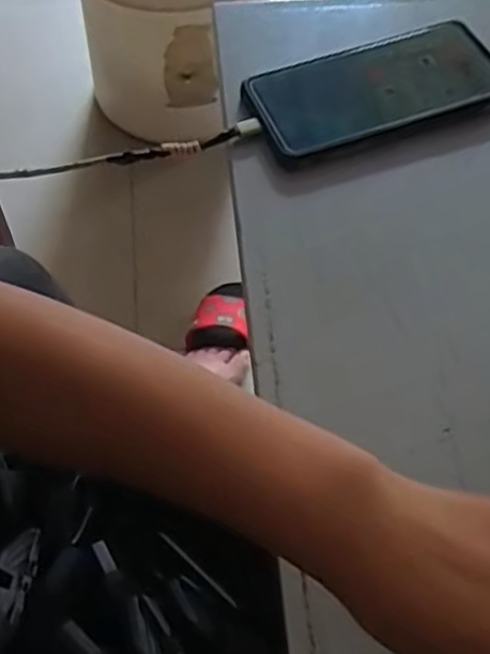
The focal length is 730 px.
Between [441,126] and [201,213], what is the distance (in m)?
0.714

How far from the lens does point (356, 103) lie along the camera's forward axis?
485 millimetres

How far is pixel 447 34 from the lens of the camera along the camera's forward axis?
0.532m

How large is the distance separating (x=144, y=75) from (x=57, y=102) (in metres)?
0.572

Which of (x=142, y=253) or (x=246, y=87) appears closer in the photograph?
(x=246, y=87)

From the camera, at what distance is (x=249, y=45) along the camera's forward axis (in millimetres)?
523

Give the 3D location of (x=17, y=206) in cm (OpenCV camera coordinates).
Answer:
(-35.2, -18.7, 109.3)

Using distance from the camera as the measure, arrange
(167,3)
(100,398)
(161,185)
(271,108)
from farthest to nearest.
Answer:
(161,185), (167,3), (271,108), (100,398)

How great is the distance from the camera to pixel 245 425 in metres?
0.273

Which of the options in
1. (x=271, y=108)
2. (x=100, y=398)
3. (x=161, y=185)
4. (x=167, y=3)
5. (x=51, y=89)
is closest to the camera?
(x=100, y=398)

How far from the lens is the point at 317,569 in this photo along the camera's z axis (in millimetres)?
280

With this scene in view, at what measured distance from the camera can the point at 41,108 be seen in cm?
160.5

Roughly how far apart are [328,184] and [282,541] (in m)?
0.259

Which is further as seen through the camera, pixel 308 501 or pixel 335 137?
pixel 335 137

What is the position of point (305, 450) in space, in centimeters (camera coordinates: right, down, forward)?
(2.2, 4.6, 27.4)

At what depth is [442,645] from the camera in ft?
0.870

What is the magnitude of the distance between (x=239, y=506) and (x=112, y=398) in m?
0.064

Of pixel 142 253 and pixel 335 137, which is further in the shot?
pixel 142 253

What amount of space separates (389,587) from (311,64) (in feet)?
1.192

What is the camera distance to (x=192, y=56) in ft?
3.573

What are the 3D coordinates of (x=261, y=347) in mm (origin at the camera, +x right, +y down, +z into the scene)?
(8, 11, 408)

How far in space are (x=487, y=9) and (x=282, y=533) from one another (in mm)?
467

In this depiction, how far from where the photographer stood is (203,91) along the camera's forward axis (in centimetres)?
115.2
